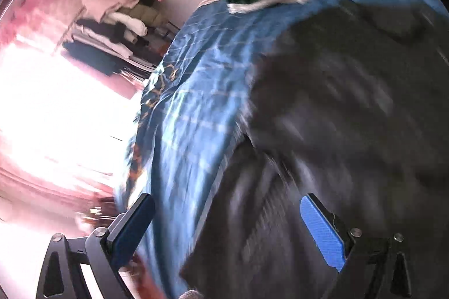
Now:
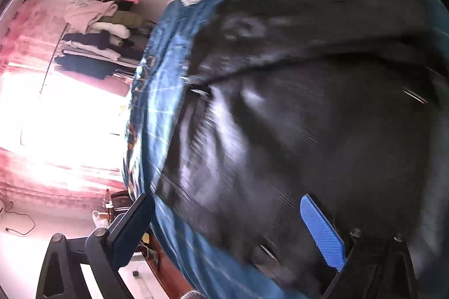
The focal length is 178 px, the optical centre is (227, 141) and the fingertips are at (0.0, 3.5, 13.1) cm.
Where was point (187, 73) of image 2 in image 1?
[247, 122]
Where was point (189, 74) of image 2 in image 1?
[250, 124]
